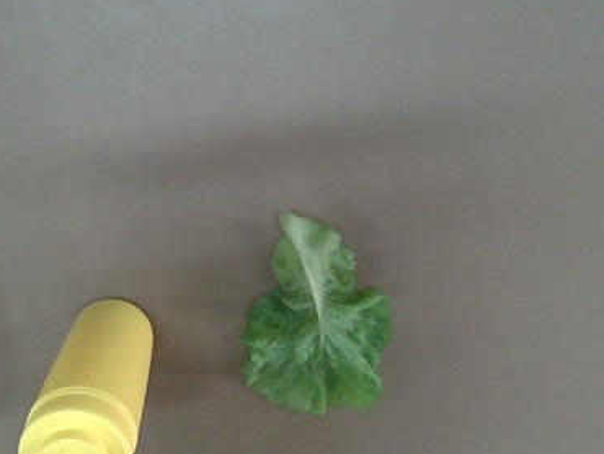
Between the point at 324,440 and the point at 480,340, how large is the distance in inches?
6.01

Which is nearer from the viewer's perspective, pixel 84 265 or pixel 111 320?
pixel 111 320

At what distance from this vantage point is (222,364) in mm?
500

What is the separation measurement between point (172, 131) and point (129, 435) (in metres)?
0.21

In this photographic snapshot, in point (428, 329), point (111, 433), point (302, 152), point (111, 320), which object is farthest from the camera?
point (428, 329)

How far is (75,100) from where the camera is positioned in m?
0.43

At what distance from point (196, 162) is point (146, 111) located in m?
0.05

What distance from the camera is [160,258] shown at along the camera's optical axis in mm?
470

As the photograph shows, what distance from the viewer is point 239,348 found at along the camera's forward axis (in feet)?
1.64

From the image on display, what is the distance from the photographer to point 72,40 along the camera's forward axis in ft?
1.39

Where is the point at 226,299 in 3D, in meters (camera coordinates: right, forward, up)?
(-0.059, 0.486, -0.057)

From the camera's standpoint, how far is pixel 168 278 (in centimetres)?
47.5

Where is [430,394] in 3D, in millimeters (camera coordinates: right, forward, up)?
(105, 527, -139)

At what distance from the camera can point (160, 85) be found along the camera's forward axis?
1.436 feet

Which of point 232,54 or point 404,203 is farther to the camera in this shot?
point 404,203

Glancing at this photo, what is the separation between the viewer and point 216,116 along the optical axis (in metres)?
0.45

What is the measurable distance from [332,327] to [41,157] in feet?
0.82

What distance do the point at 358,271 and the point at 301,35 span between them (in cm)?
17.8

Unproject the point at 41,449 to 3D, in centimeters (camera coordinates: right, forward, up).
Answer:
(-13.6, 31.1, -11.7)

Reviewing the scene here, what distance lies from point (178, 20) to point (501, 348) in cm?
35.3

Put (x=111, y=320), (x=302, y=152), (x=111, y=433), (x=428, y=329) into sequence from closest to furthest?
(x=111, y=433) < (x=111, y=320) < (x=302, y=152) < (x=428, y=329)

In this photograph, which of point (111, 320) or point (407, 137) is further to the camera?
point (407, 137)

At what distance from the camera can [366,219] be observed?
48.2cm
